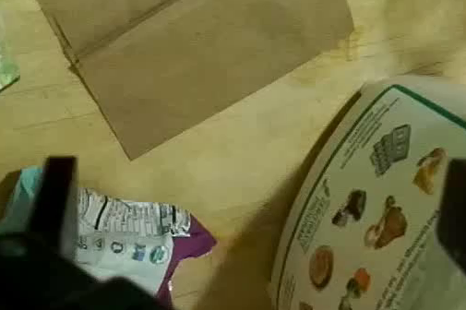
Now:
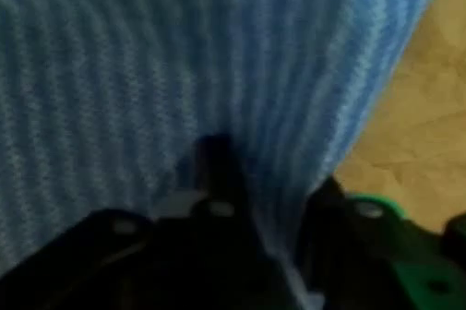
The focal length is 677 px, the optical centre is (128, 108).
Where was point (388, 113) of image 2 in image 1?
out of view
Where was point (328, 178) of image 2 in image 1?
on the gripper
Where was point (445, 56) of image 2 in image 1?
out of view
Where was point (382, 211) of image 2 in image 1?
on the gripper
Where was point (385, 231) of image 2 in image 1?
on the gripper
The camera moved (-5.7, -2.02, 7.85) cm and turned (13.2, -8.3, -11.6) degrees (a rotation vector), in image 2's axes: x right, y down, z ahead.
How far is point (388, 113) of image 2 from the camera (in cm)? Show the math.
Match in image 1: out of view, so can't triangulate
Depth ≈ 29.7 cm
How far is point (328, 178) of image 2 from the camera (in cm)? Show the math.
Match in image 1: it moves with the camera, so can't triangulate
Depth ≈ 14.2 cm
